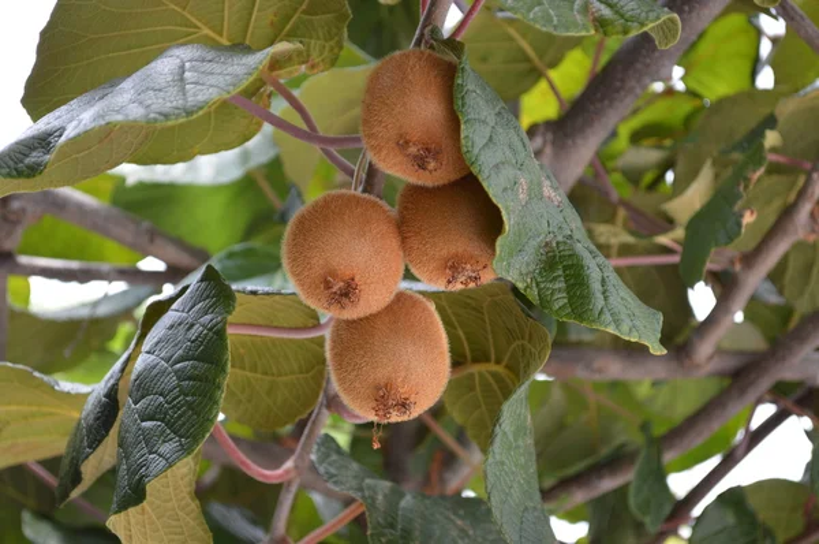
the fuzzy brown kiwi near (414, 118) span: 5.8 centimetres
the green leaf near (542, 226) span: 13.9 centimetres
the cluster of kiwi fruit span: 17.7 centimetres
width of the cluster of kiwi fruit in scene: 9.2 centimetres
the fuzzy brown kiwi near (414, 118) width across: 4.0 centimetres
